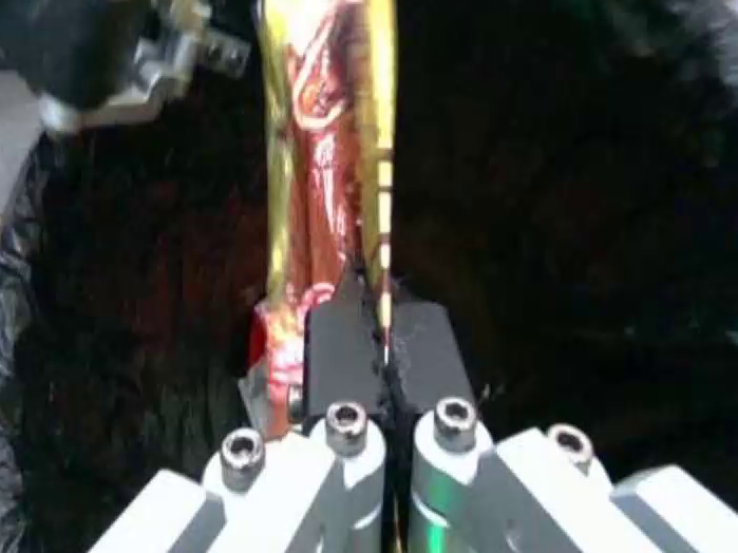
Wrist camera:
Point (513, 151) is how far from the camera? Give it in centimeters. That's 24.3 centimeters.
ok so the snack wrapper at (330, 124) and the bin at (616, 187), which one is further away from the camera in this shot Probably the bin.
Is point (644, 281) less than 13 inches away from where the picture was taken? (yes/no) Yes.
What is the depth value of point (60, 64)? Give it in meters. 0.124 meters from the camera.
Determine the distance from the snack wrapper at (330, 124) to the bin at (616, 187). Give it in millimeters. approx 138 millimeters
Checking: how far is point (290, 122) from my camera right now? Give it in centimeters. Looks like 15.3 centimeters.
